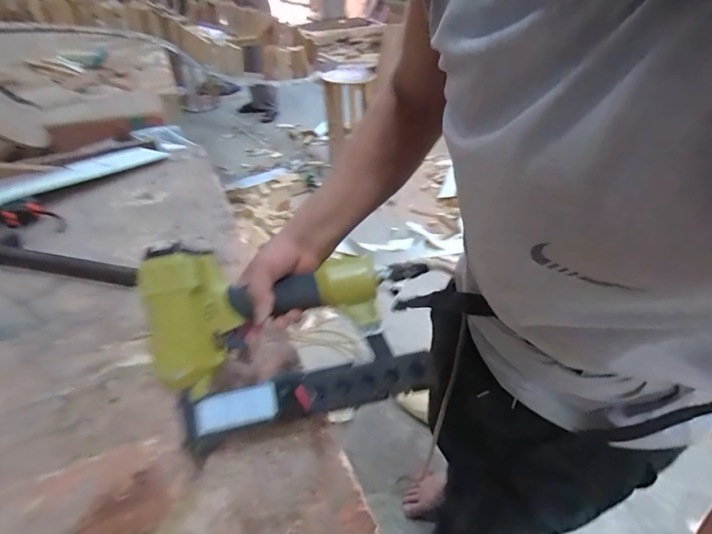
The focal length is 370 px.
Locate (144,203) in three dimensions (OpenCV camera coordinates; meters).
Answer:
(-0.449, -0.136, 0.781)

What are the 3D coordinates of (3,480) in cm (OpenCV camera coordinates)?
(-36.6, 22.1, 38.0)

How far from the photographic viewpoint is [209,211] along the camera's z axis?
75.2cm

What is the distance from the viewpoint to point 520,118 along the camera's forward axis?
19.8cm

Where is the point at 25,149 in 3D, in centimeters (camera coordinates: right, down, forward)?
(-87.2, -31.2, 97.0)

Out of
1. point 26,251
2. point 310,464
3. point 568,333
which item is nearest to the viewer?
point 568,333

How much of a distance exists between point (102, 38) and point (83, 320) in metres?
1.87

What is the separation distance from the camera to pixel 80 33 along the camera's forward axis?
1710 millimetres

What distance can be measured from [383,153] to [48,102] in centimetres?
127.6

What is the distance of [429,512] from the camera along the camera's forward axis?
37.94 inches

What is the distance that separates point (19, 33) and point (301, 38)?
1.20m

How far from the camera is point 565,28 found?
0.556 feet

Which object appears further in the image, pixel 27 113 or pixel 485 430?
pixel 27 113

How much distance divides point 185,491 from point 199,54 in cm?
168.4

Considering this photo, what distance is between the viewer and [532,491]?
1.508 ft

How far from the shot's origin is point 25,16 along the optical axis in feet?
5.82

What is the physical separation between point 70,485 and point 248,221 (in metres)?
1.29

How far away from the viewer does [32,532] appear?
0.35 metres

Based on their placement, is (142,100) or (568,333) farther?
(142,100)

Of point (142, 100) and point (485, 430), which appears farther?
point (142, 100)

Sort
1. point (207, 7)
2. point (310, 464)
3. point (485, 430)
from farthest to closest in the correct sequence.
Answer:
point (207, 7) → point (485, 430) → point (310, 464)

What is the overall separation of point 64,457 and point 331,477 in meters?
0.29

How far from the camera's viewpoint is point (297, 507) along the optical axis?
0.37 meters
